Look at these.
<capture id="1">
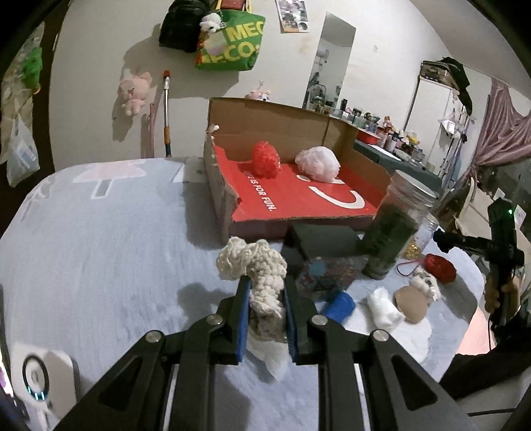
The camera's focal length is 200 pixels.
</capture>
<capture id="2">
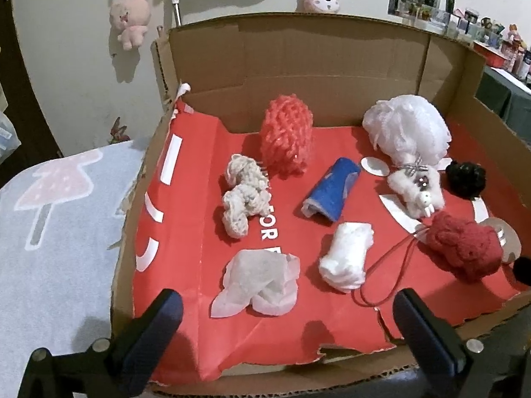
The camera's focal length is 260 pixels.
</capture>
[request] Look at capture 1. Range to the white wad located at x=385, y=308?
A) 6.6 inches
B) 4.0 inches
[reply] A
